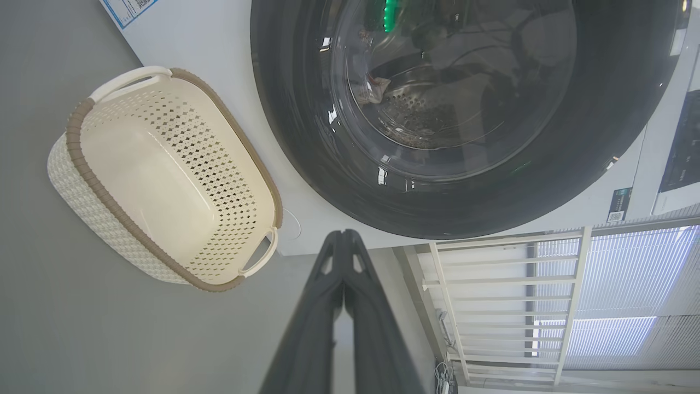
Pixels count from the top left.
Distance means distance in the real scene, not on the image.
est. distance pixel (x=368, y=212) to pixel (x=223, y=80)	281 mm
farther from camera (pixel (x=368, y=212) vs pixel (x=238, y=53))	pixel (x=368, y=212)
depth to pixel (x=374, y=237)	501 mm
pixel (x=223, y=80) depth from viewpoint	363 mm
pixel (x=239, y=55) distance from lens	341 mm
pixel (x=242, y=74) z-depth	356 mm
lens-to-pixel (x=395, y=202) distance	409 mm
distance pixel (x=239, y=55) to pixel (x=242, y=74)	24 mm
